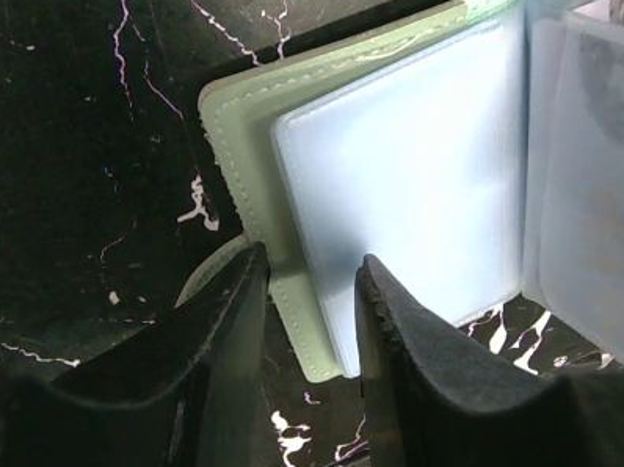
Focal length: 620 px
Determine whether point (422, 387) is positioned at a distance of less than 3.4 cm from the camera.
No

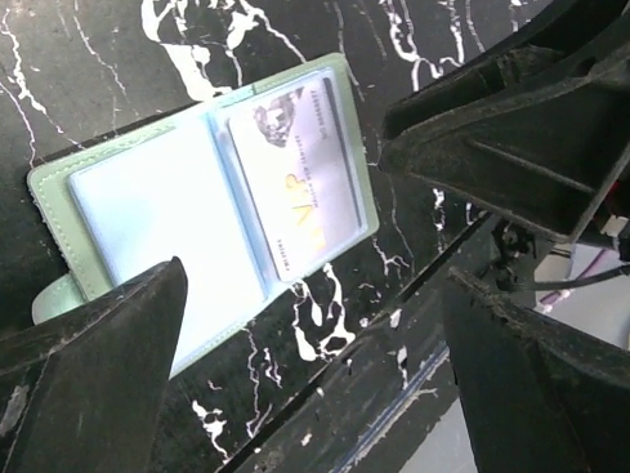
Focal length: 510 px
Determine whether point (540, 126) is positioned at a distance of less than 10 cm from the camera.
No

